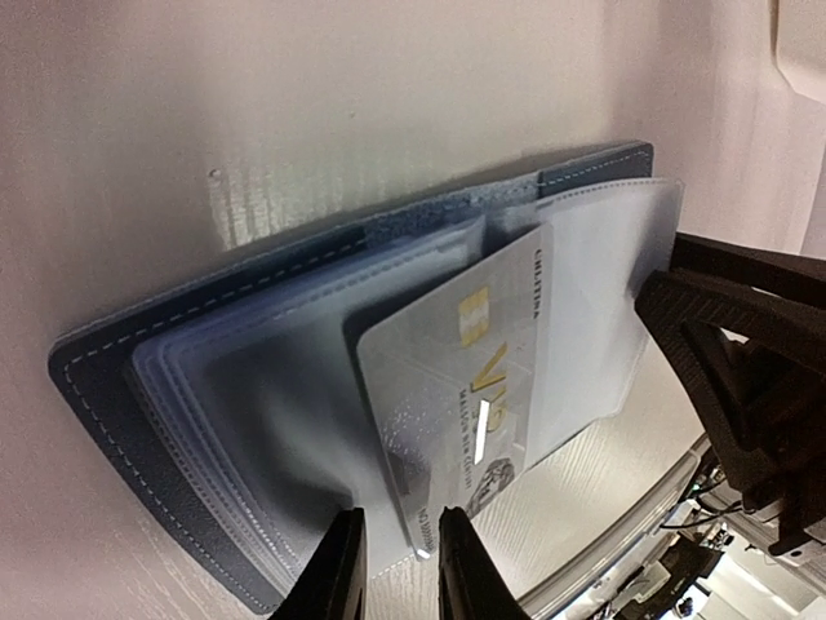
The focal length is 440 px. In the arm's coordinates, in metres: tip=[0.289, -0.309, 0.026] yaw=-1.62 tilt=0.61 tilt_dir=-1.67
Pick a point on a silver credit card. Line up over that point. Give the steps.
Silver credit card: pixel (452, 388)
Where the gripper would land: (380, 509)
Error right in the image: about 0.020 m
Error up in the image: about 0.030 m
Image right, in the arm's axes = (cos(yaw), sin(yaw)) = (cos(-1.62), sin(-1.62)) = (-0.049, -0.999)
Image up, in the arm's axes = (-sin(yaw), cos(yaw)) = (0.999, -0.049)
Move = error right * image right + error up * image up = 0.020 * (-0.049, -0.999) + 0.030 * (0.999, -0.049) = (0.029, -0.021) m
New position = tip + move = (0.289, -0.309) + (0.029, -0.021) = (0.318, -0.330) m
Distance to move = sqrt(0.029^2 + (-0.021)^2) = 0.036 m
Lined up before moving (within 0.02 m)? 0.036 >= 0.02, so no
